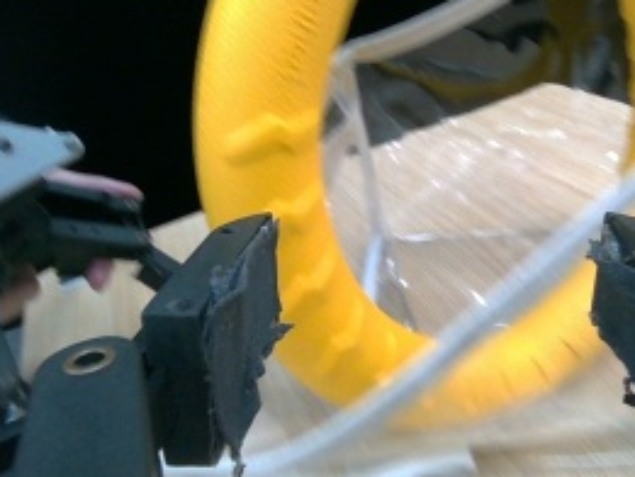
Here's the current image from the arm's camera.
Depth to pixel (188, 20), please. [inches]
40.8 in.

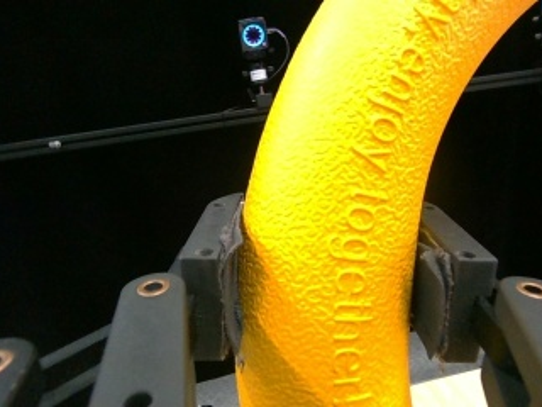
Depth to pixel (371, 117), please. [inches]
2.8 in.

